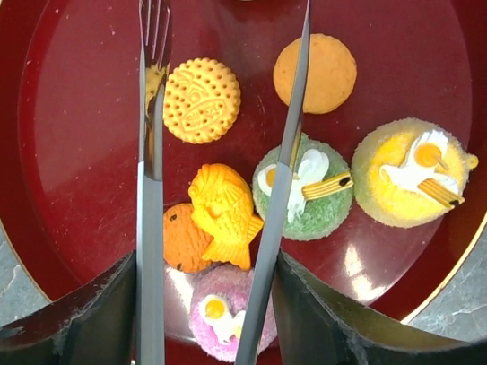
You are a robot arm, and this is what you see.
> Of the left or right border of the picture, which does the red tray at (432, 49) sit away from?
left
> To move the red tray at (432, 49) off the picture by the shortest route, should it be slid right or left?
right
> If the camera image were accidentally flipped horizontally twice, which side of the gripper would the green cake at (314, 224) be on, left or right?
right
